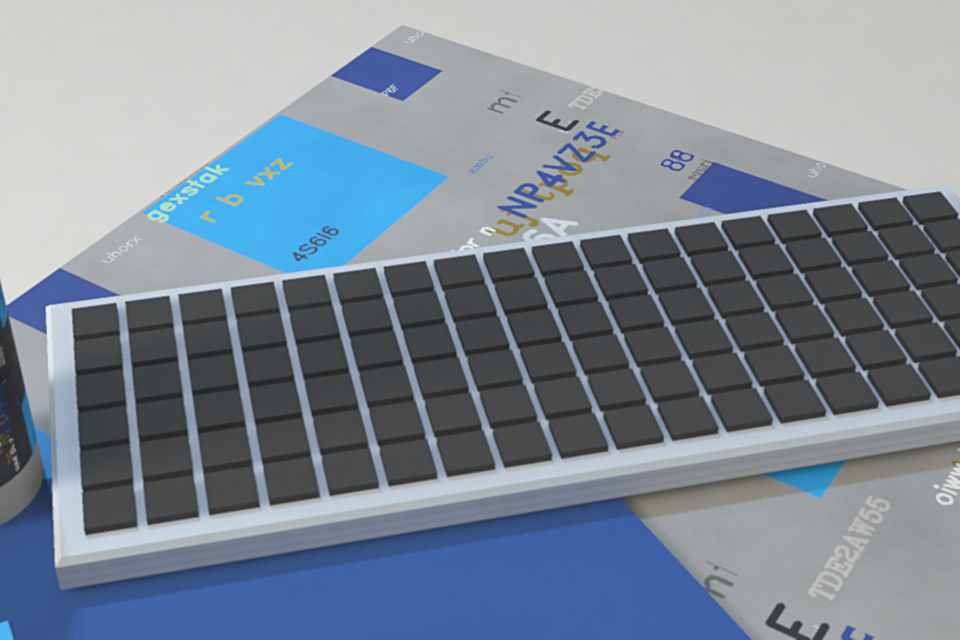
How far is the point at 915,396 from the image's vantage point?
53.9 cm

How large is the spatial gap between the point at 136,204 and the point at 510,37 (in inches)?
24.42

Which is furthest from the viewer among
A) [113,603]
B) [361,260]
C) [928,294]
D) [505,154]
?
[505,154]

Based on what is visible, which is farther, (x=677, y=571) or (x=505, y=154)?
(x=505, y=154)

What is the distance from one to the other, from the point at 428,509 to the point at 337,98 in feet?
0.898

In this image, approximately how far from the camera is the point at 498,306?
0.580 m

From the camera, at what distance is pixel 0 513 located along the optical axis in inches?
20.12

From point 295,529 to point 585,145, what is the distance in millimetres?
262

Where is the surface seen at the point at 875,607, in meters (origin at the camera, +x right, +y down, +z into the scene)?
(0.122, 0.089, 0.491)

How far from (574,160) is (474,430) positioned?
192 mm

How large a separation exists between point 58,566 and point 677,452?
19.9 cm

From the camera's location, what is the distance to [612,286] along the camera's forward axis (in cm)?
58.5

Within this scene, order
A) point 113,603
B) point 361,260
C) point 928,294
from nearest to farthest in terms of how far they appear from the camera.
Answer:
point 113,603 < point 928,294 < point 361,260

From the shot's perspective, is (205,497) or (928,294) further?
(928,294)

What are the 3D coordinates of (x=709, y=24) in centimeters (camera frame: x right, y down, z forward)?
(33.0, -42.5, 229.2)

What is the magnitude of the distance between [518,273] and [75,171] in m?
1.501

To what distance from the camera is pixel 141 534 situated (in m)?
0.492

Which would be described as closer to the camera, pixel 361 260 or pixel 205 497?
pixel 205 497

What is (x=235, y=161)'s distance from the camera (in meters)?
0.681

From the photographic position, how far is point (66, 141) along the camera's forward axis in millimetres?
2043

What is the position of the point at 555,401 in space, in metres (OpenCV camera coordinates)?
(0.025, 0.027, 0.536)

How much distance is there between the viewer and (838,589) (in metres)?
0.496

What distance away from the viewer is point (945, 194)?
0.637 metres
